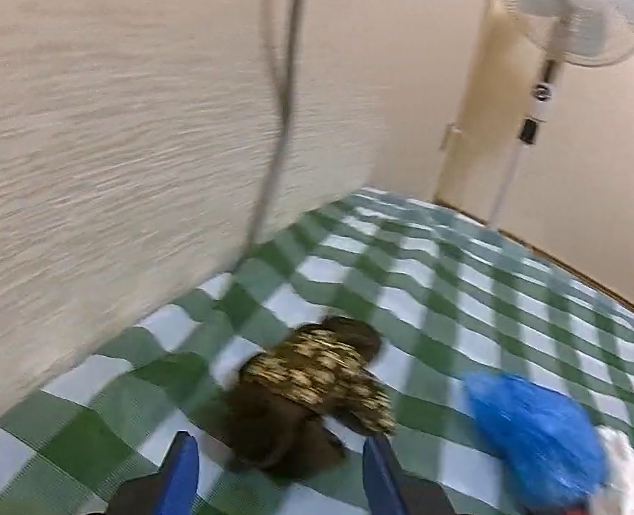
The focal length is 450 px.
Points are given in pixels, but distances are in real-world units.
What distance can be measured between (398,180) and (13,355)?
0.690m

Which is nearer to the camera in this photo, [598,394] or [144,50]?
[144,50]

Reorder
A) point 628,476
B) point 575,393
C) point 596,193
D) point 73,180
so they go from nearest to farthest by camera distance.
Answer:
point 73,180 → point 628,476 → point 575,393 → point 596,193

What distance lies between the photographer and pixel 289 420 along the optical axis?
150 mm

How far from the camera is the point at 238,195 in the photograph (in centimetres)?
26.6

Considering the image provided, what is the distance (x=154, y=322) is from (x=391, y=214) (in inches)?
12.01

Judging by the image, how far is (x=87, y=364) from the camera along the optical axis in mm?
170

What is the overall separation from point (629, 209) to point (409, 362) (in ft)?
4.682

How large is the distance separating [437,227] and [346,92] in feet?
0.573

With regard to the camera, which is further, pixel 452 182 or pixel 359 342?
pixel 452 182

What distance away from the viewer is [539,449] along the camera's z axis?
177 millimetres

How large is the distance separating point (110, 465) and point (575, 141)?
149.8cm

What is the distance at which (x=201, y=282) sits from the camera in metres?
0.263

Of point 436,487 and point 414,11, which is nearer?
point 436,487

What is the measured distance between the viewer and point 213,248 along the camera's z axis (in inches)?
10.38

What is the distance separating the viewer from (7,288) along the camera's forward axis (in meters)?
0.129

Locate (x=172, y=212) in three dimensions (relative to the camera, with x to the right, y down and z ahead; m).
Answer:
(-0.070, -0.023, 0.210)

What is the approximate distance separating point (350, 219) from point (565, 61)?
1.013 m

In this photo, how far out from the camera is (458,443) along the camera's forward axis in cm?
19.9

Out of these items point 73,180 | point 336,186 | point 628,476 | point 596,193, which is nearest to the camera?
point 73,180

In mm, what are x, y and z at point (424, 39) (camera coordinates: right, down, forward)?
(146, -296, 535)

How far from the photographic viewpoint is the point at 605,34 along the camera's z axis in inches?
34.29

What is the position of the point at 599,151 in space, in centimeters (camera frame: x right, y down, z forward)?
(91.1, -37.9, 120.8)
